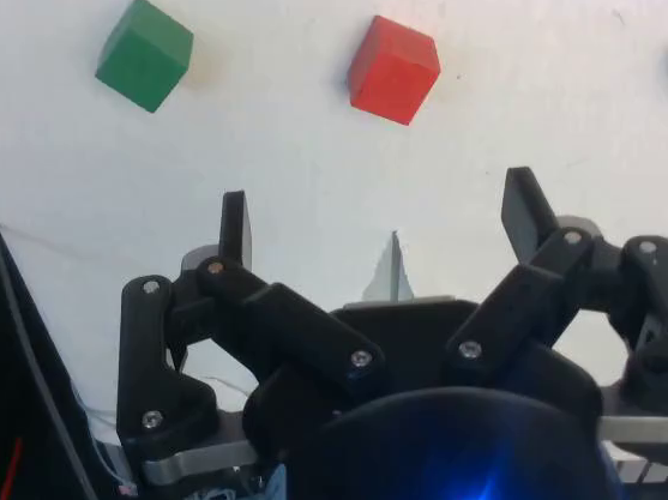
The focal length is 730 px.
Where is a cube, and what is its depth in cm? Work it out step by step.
Position in the image: (395, 71)
Edges: (376, 114), (411, 29)
Size in the image = √((411 - 376)² + (114 - 29)²) = 92 px
Actual size ≈ 6.7 cm
Depth = focal length · actual size / size in the image = 730 · 6.7 / 92 = 53.2 cm
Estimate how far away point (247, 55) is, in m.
0.57
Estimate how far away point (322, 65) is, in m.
0.57
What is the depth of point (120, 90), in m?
0.54
